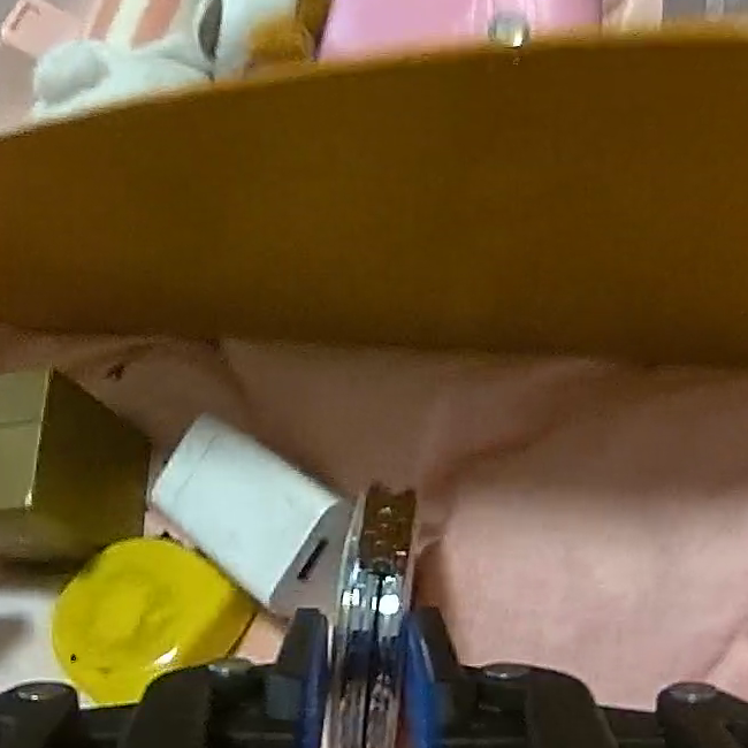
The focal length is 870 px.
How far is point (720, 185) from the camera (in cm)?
12.6
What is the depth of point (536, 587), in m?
0.190
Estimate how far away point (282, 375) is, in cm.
26.2
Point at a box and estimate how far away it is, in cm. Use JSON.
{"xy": [611, 193], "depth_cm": 13.7}
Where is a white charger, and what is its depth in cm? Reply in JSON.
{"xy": [246, 511], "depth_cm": 22.2}
